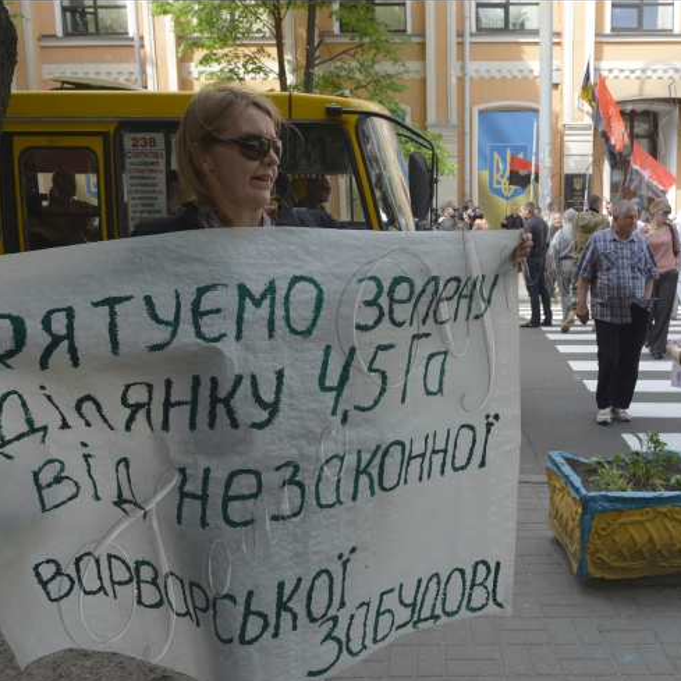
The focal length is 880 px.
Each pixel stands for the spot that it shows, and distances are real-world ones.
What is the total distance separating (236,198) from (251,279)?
1.04ft

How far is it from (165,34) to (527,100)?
9.46 m

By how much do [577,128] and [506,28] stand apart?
3366 mm

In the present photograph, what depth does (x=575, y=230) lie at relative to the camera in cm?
1225

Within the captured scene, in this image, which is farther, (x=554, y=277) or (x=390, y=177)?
(x=554, y=277)

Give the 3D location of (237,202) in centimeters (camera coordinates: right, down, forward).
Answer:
(-27, -36, 234)

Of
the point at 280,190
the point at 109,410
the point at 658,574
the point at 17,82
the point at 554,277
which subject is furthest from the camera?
the point at 17,82

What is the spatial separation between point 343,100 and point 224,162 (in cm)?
506

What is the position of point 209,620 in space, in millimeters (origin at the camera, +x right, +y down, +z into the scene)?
(-320, 687, 2174)

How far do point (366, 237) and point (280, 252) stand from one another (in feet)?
0.82

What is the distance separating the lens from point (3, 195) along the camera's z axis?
7540 mm

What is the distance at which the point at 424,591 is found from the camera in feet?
8.02

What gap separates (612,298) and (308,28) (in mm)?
12070

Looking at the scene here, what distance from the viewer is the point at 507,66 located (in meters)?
23.4

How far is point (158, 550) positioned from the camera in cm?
215

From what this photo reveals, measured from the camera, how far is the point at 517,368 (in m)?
2.52

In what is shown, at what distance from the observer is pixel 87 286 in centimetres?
207

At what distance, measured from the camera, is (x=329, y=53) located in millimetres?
23173

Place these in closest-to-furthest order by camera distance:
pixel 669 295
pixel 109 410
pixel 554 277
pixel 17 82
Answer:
pixel 109 410 < pixel 669 295 < pixel 554 277 < pixel 17 82

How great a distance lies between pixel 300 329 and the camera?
217 centimetres

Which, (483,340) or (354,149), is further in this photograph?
(354,149)

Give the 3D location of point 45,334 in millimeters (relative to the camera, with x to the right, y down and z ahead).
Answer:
(-672, -13, 2050)

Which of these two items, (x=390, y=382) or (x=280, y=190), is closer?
(x=390, y=382)
